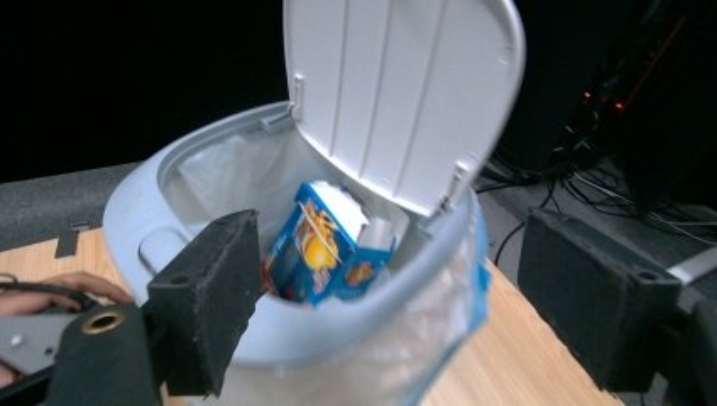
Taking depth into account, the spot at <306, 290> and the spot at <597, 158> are 1.99 m apart.
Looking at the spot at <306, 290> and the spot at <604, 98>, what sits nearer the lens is the spot at <306, 290>.
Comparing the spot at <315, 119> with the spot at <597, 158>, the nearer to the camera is the spot at <315, 119>.
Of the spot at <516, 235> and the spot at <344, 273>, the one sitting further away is the spot at <516, 235>.
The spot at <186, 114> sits 1.28 m from the camera.
